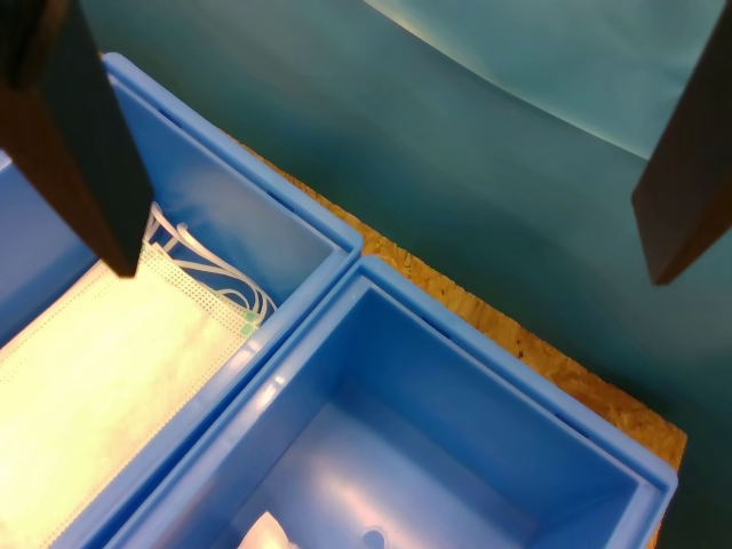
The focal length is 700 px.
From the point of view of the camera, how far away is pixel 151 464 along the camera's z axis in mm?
250

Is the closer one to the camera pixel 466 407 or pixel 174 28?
pixel 466 407

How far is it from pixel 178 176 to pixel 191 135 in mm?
43

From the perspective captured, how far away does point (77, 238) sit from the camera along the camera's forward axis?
37.5cm

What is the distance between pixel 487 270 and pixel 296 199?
9.38 inches

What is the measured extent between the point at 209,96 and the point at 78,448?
0.973 ft

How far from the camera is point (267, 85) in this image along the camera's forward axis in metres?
0.495

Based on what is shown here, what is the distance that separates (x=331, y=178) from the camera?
53.3 cm

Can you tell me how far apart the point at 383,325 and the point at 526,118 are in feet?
0.510

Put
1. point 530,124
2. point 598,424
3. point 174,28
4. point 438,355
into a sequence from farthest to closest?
point 174,28
point 530,124
point 438,355
point 598,424

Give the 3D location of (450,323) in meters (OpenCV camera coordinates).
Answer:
(0.033, 0.020, 0.284)

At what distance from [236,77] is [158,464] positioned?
1.093 ft

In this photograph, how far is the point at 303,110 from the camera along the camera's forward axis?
0.494 meters

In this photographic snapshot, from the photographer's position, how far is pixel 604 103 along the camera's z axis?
1.176 feet

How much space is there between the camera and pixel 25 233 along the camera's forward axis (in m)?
0.341

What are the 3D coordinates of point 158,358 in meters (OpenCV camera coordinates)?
(-0.112, 0.046, 0.377)

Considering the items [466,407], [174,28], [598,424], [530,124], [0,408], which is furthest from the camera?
[174,28]

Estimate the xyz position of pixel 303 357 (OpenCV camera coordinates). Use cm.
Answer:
(-2.6, 3.4, 28.0)

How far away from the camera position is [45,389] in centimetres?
35.9

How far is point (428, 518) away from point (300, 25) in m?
0.296

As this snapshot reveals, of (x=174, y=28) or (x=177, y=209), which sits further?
(x=174, y=28)

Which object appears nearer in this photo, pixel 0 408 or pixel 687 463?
pixel 0 408

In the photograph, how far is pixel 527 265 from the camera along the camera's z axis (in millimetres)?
481
